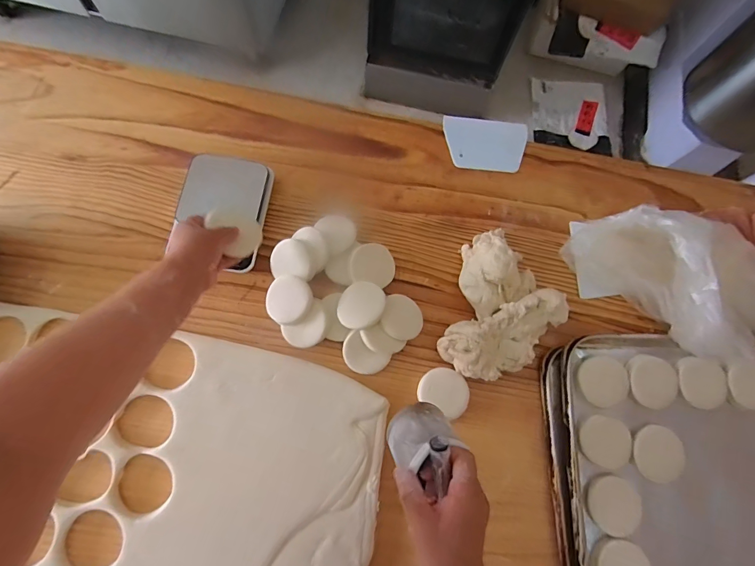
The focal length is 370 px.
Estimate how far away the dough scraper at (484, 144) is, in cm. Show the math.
Edge pixels: (443, 130), (527, 139)
Real span ≈ 14.9 cm
Span in pixels = √((527 - 443)² + (139 - 130)²) = 84 px
Distance = focal length × real span / span in pixels = 370 × 14.9 / 84 = 65.6 cm
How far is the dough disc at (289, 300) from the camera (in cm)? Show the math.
Edge pixels: (289, 275), (289, 324)
Real span ≈ 6.9 cm
Span in pixels = 324 - 275 = 49 px
Distance = focal length × real span / span in pixels = 370 × 6.9 / 49 = 52.1 cm
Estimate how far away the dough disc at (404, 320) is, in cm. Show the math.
Edge pixels: (401, 294), (401, 340)
Real span ≈ 6.7 cm
Span in pixels = 340 - 294 = 46 px
Distance = focal length × real span / span in pixels = 370 × 6.7 / 46 = 53.9 cm
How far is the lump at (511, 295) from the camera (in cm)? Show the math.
Edge pixels: (440, 357), (531, 271)
Real span ≈ 17.9 cm
Span in pixels = √((531 - 440)² + (357 - 271)²) = 125 px
Distance = focal length × real span / span in pixels = 370 × 17.9 / 125 = 53.0 cm
